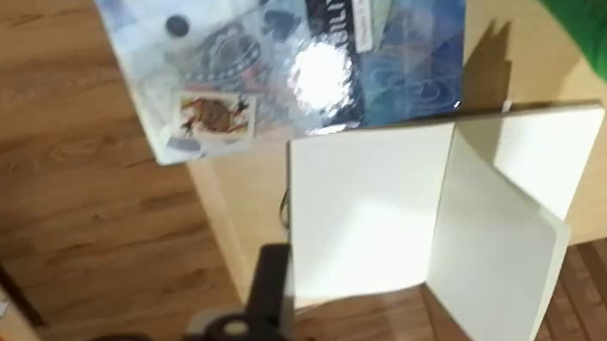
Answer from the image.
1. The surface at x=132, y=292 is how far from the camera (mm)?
about 1769 millimeters
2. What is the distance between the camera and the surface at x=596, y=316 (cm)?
about 83.6 centimeters
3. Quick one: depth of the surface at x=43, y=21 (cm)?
about 125.0 centimeters
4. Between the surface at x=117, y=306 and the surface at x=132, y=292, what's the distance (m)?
about 0.072 meters
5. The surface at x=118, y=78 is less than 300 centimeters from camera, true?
yes
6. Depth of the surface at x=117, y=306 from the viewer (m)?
about 1.794 meters
